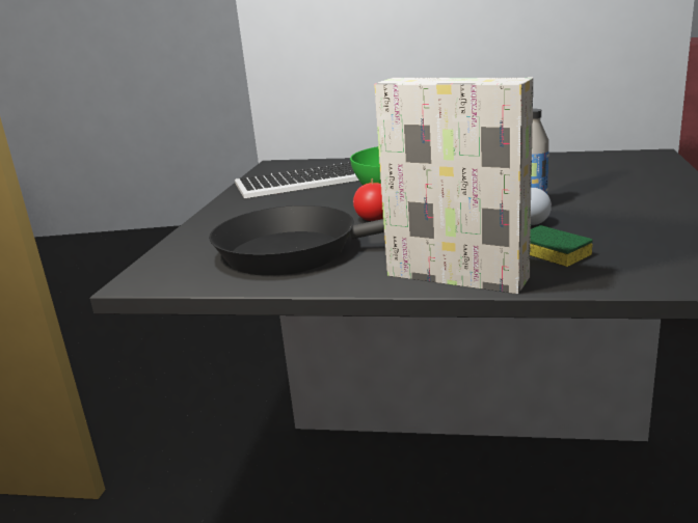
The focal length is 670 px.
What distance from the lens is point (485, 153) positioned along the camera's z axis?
861 millimetres

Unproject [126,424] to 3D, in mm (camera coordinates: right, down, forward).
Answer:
(-725, 533, 2222)

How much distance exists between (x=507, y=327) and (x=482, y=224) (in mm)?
1000

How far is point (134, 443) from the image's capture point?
2124 mm

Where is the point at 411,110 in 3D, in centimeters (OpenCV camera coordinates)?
(8.4, -20.2, 89.1)

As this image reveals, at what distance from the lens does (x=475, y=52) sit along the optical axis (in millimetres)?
1576

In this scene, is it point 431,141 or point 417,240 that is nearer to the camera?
point 431,141

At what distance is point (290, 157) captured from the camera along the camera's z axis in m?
1.769

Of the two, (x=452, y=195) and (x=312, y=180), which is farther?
(x=312, y=180)

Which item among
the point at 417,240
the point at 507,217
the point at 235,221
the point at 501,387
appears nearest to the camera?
the point at 507,217

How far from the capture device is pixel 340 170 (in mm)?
1554

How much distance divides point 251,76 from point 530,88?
3.330ft

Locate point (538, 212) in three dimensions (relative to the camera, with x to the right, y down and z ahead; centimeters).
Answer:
(32.4, -8.4, 112.5)

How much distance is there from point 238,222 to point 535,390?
3.636ft

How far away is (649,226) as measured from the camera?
1.108 metres

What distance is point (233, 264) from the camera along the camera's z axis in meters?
1.069

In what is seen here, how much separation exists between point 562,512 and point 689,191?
887mm

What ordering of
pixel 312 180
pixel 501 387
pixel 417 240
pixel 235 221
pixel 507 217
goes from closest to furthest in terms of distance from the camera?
pixel 507 217
pixel 417 240
pixel 235 221
pixel 312 180
pixel 501 387

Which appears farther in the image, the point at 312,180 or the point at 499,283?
the point at 312,180

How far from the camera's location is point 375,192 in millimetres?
1212

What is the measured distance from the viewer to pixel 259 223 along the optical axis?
1214 mm

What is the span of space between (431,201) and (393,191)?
0.060 m

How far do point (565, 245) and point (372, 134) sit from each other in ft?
2.675
